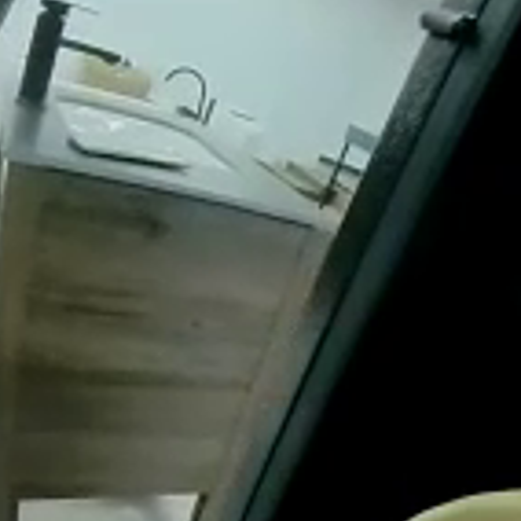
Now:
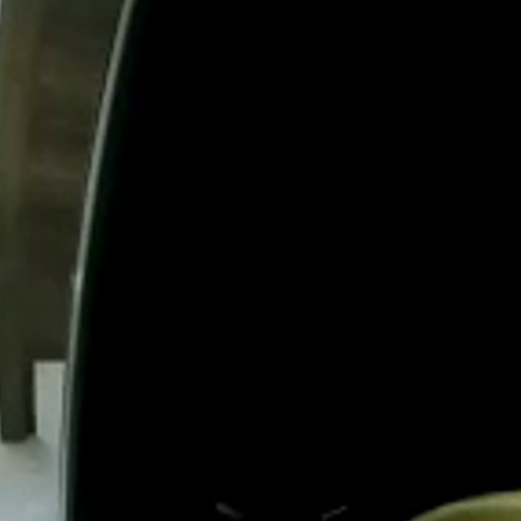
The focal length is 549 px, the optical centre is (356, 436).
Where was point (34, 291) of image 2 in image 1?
[27, 441]
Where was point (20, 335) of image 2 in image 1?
[8, 478]
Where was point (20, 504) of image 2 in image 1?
out of view
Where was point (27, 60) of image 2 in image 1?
[22, 227]
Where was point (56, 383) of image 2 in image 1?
[35, 514]
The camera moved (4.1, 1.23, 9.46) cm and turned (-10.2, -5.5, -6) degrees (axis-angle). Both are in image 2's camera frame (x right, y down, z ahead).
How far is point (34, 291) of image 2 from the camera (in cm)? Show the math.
In image 1: (27, 441)
Lens distortion: too large to triangulate
Estimated depth ~ 76.7 cm
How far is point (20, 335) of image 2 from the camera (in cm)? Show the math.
In image 1: (8, 478)
Lens distortion: too large to triangulate
Estimated depth ~ 82.3 cm
